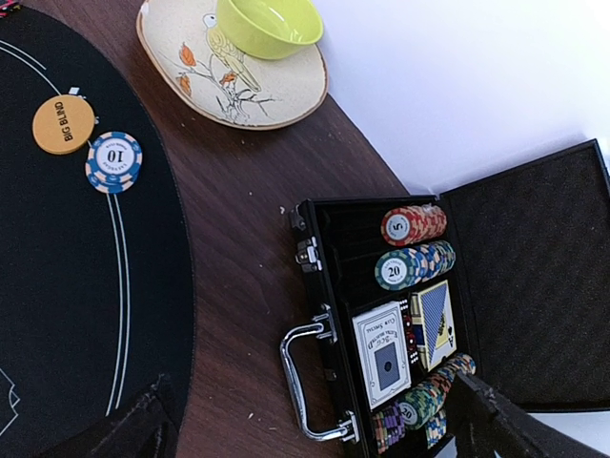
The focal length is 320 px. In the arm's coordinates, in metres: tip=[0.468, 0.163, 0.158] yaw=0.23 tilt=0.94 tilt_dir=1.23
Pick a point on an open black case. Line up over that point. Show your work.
Open black case: pixel (543, 277)
Going straight down, the gripper lands at: (193, 362)
Offset right in the image ~ 0.321 m
Offset up in the image ~ 0.060 m
Image right, in the arm's axes = (cos(yaw), sin(yaw)) = (cos(0.23), sin(0.23)) = (0.974, 0.228)
Image up, in the arm's axes = (-sin(yaw), cos(yaw)) = (-0.228, 0.974)
Move = offset right * image right + offset up * image up = 0.321 * (0.974, 0.228) + 0.060 * (-0.228, 0.974) = (0.299, 0.132) m
New position = tip + move = (0.468, 0.163) + (0.299, 0.132) = (0.767, 0.295) m
Length of the move = sqrt(0.299**2 + 0.132**2) = 0.327 m
Lined up already (within 0.02 m)? 0.327 >= 0.02, so no
